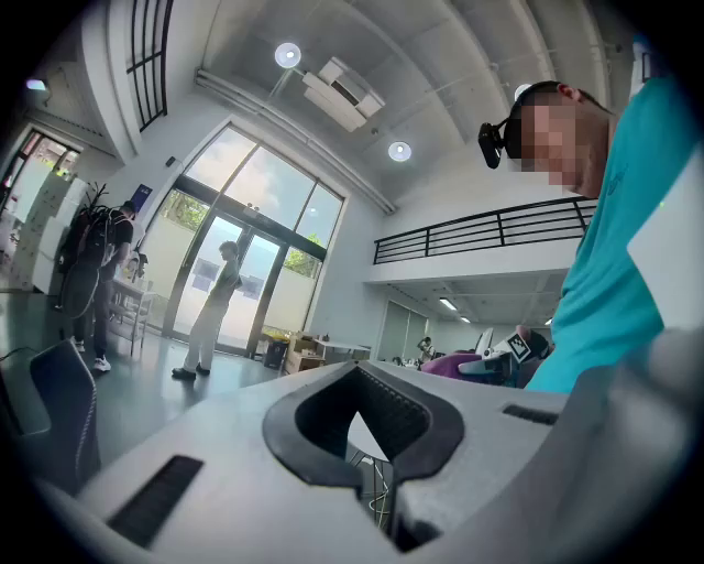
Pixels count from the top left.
distance from the spot at pixel 254,141 to the cloth at 461,360 = 5.11 m
distance from the spot at pixel 383,314 to the spot at pixel 219,151 = 5.97 m
distance from the spot at pixel 396,355 to the spot at pixel 208,336 = 5.53 m
